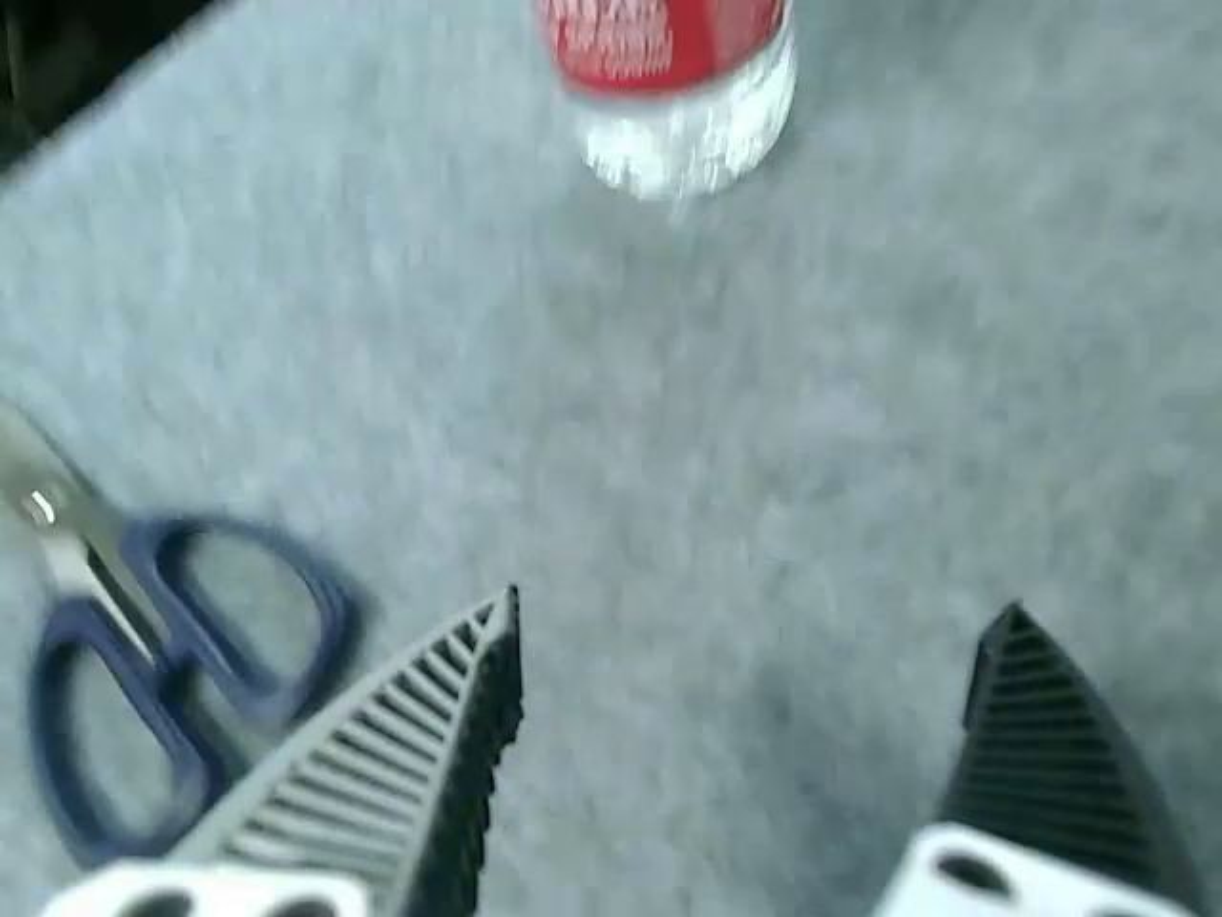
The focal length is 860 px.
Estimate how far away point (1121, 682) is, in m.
0.150
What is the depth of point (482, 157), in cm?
24.6
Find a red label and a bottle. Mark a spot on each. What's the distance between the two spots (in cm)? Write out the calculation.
Red label: pixel (621, 46), depth ≈ 18.0 cm
Bottle: pixel (676, 85), depth ≈ 18.9 cm
Offset in the image plane ≈ 1.3 cm
Depth offset = 18.9 - 18.0 = 0.9 cm
Total distance = √(offset in the image plane² + depth offset²) = √(1.3² + 0.9²) = 1.6 cm
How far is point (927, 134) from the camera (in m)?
0.212
